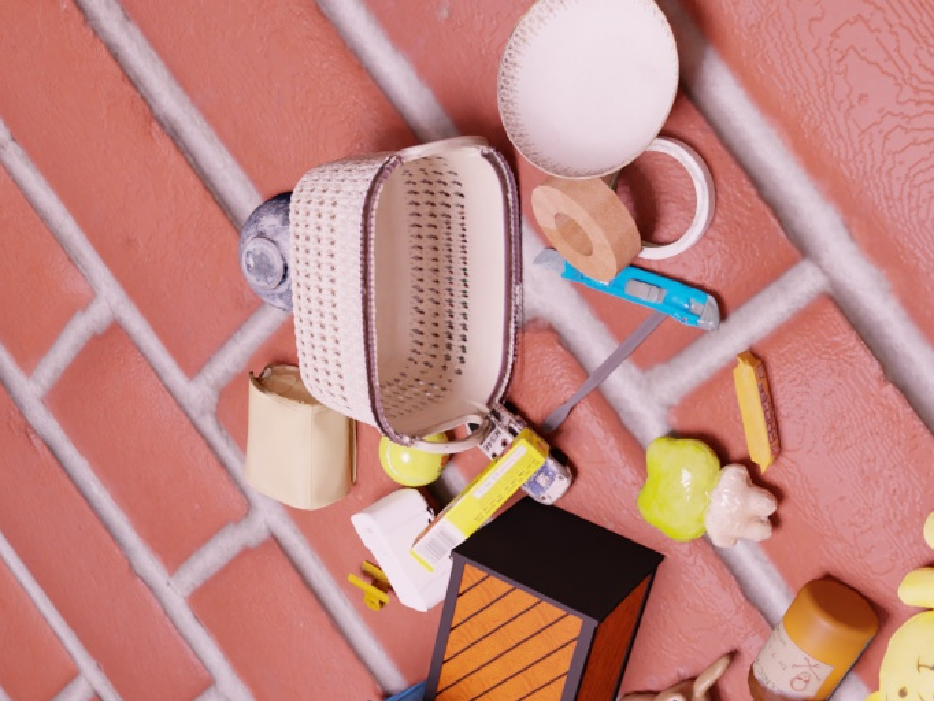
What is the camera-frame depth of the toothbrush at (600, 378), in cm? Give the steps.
Edges: (662, 313), (541, 434)
True size across the view ≈ 14.5 cm
Size in pixels = sqrt((662 - 541)^2 + (434 - 313)^2) = 171 px
Focal length ≈ 1260 px
Distance from the camera = focal length * true size / size in pixels = 1260 * 14.5 / 171 = 106.8 cm
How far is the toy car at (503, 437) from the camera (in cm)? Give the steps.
Edges: (488, 414), (570, 487)
True size across the view ≈ 9.8 cm
Size in pixels = sqrt((570 - 488)^2 + (487 - 414)^2) = 110 px
Distance from the camera = focal length * true size / size in pixels = 1260 * 9.8 / 110 = 112.3 cm
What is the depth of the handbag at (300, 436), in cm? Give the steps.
Edges: (295, 366), (295, 509)
True size across the view ≈ 13.9 cm
Size in pixels = 509 - 366 = 143 px
Distance from the camera = focal length * true size / size in pixels = 1260 * 13.9 / 143 = 122.5 cm
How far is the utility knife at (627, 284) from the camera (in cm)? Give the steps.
Edges: (541, 251), (720, 318)
True size across the view ≈ 15.5 cm
Size in pixels = sqrt((720 - 541)^2 + (318 - 251)^2) = 191 px
Distance from the camera = focal length * true size / size in pixels = 1260 * 15.5 / 191 = 102.3 cm
